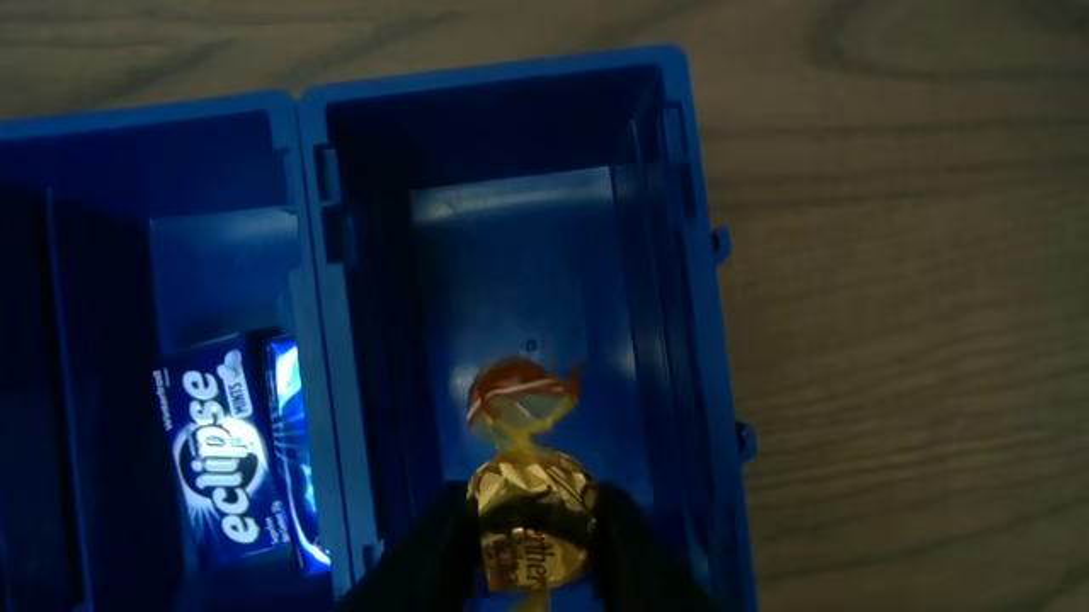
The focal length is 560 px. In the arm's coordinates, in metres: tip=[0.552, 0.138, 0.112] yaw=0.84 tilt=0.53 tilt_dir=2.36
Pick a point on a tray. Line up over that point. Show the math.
Tray: pixel (696, 255)
Going straight down, the gripper lands at: (543, 482)
Error right in the image ≈ 0.039 m
Error up in the image ≈ 0.047 m
Image right, in the arm's axes = (cos(yaw), sin(yaw)) = (cos(0.84), sin(0.84)) = (0.667, 0.745)
Image up, in the arm's axes = (-sin(yaw), cos(yaw)) = (-0.745, 0.667)
Move = error right × image right + error up × image up = 0.039 × (0.667, 0.745) + 0.047 × (-0.745, 0.667) = (-0.009, 0.060) m
Goal = tip + move = (0.552, 0.138) + (-0.009, 0.060) = (0.543, 0.198) m
Length of the move = √((-0.009)² + 0.060²) = 0.061 m
Lined up before moving (within 0.02 m)? 0.061 ≥ 0.02, so no
